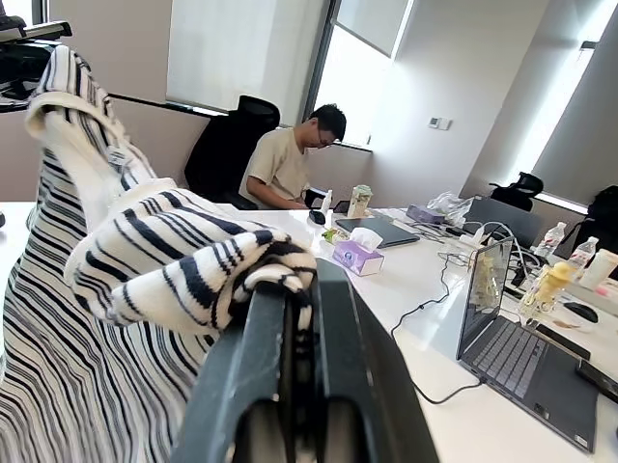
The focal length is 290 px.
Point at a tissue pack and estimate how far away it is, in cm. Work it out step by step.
Pixel: (351, 255)
Opposite edges: (335, 248), (379, 269)
Apparent size = sqrt((379 - 335)^2 + (269 - 248)^2) = 49 px
True size: about 15.7 cm
Distance from the camera = focal length * true size / apparent size = 290 * 15.7 / 49 = 92.9 cm
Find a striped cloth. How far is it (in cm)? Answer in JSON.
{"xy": [129, 251], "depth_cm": 9.4}
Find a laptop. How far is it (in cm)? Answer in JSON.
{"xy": [539, 368], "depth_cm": 69.3}
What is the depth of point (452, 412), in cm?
51.6
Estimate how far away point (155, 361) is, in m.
0.127
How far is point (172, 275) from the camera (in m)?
0.070
